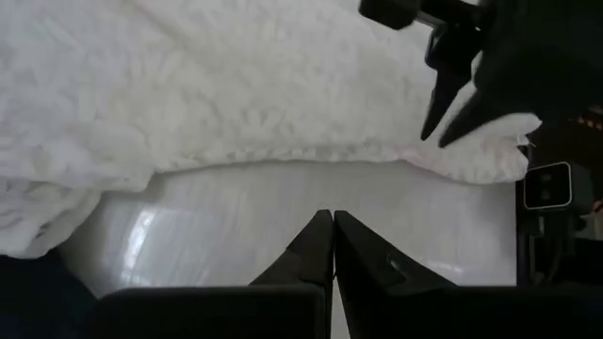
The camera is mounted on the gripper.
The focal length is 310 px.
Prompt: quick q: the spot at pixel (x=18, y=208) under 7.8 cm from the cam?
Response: no

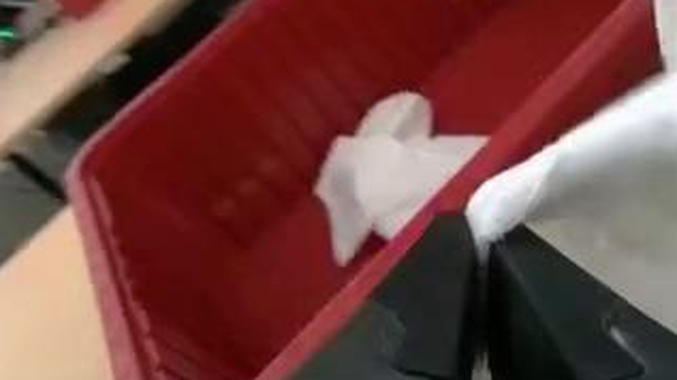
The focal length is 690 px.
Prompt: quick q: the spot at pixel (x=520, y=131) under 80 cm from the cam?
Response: yes

